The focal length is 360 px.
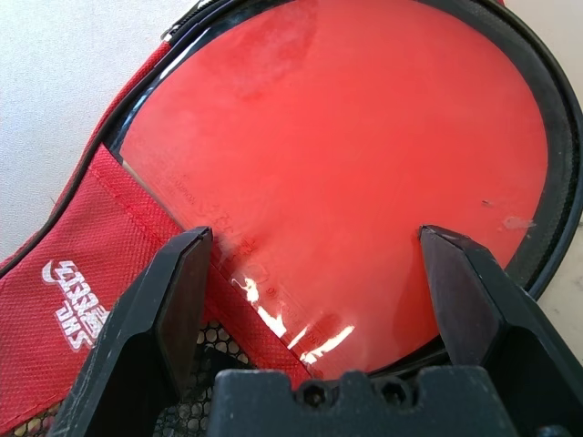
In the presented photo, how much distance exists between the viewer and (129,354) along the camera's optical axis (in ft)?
0.234

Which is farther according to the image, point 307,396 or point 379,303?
point 379,303

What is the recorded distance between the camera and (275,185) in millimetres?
130

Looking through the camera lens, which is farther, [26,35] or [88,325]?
[26,35]

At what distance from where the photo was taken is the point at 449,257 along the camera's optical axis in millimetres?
98

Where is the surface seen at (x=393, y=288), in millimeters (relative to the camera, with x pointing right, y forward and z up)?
(34, 116, -23)

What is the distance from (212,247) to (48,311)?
5.8cm

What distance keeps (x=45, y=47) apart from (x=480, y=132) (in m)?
0.204

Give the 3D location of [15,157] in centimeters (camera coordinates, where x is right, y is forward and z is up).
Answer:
(-11.9, 15.5, 2.6)

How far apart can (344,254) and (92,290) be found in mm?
85

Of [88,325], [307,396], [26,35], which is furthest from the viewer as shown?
[26,35]

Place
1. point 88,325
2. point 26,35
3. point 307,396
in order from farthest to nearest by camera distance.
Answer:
point 26,35 → point 88,325 → point 307,396

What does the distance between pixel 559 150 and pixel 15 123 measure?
22.5cm

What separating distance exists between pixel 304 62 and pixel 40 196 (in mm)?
122

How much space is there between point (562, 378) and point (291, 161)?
0.097 m

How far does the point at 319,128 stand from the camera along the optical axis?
0.136 meters

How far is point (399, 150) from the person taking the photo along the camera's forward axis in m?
0.132

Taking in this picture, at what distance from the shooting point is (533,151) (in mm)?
129

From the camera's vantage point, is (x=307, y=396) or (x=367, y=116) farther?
(x=367, y=116)

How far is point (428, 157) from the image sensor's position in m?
0.130

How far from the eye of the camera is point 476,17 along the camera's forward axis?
0.151 metres

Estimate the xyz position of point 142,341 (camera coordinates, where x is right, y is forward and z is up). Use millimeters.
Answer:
(-30, 73, -26)

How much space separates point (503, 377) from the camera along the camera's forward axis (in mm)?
78
